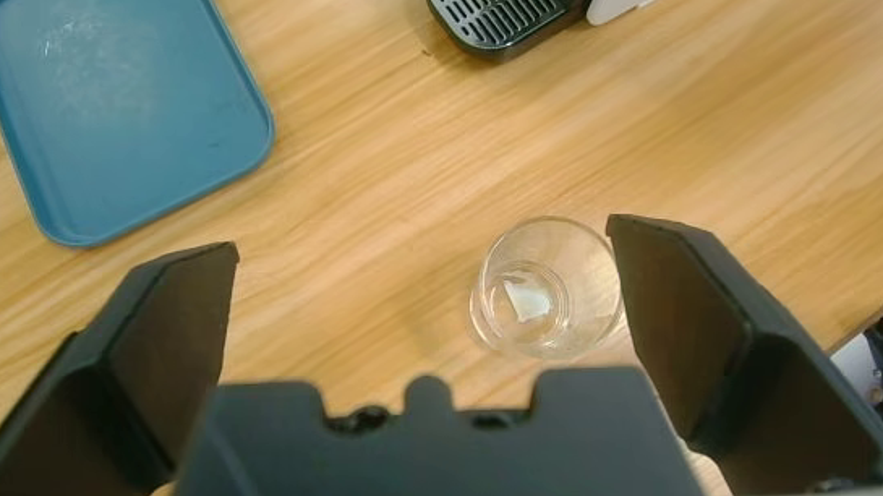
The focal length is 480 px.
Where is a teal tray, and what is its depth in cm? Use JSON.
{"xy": [114, 67], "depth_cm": 34.7}
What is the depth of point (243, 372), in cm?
31.4
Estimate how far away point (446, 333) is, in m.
0.318
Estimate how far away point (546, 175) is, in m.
0.336
